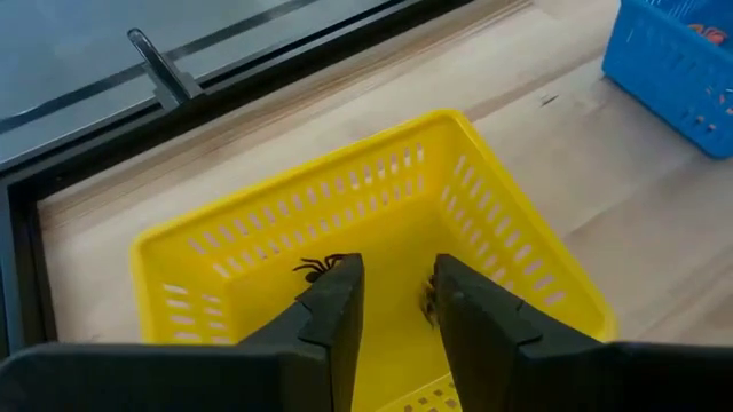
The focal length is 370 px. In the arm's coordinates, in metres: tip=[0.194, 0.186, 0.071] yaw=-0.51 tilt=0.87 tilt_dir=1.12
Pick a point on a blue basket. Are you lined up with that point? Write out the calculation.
Blue basket: pixel (668, 62)
Spot straight below the gripper: (401, 330)
Offset right in the picture ≈ 0.149 m
Offset up in the picture ≈ 0.130 m
Picture right, in the arm's axes = (cos(yaw), sin(yaw)) = (cos(-0.51), sin(-0.51)) = (0.873, -0.488)
Picture up, in the arm's axes = (-sin(yaw), cos(yaw)) = (0.488, 0.873)
Move = offset right × picture right + offset up × picture up = 0.149 × (0.873, -0.488) + 0.130 × (0.488, 0.873) = (0.194, 0.041) m
New position = tip + move = (0.194, 0.186) + (0.194, 0.041) = (0.388, 0.227) m
Distance to move = √(0.194² + 0.041²) = 0.198 m
Lined up (within 0.02 m)? 0.198 ≥ 0.02, so no
